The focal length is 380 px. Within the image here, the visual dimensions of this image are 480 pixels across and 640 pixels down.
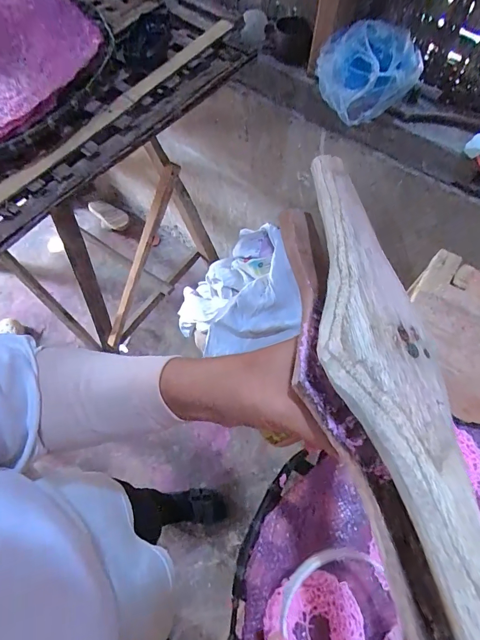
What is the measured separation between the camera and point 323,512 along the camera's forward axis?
1.142 feet

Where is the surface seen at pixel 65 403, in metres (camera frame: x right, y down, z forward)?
(-0.140, 0.067, 0.300)

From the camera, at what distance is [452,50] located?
688mm

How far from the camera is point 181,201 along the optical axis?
3.502 ft

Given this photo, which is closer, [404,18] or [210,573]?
[404,18]

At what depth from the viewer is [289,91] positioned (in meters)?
0.794

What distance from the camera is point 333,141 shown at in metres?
0.822

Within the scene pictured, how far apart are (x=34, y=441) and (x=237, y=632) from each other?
0.762 feet

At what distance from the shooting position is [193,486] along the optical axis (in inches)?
47.00

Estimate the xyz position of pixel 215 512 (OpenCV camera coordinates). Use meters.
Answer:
(-0.075, 0.594, 1.156)

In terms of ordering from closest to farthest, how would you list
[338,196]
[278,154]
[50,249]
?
[338,196], [278,154], [50,249]

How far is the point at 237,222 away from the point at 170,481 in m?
0.889

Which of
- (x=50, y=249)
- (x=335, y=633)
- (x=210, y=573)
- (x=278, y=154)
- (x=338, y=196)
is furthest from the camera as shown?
(x=50, y=249)

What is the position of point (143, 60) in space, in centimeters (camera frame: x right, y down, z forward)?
(-14.2, -38.5, 55.7)

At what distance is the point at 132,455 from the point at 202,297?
0.595 m

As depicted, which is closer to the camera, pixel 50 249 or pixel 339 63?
pixel 339 63

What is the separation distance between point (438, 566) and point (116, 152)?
54.1 centimetres

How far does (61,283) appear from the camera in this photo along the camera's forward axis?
1.515 metres

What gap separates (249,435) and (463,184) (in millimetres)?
933

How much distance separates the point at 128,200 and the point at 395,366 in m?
1.656

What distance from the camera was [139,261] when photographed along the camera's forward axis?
3.246 ft

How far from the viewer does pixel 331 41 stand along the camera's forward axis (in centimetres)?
69.9

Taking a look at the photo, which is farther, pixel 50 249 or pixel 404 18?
pixel 50 249
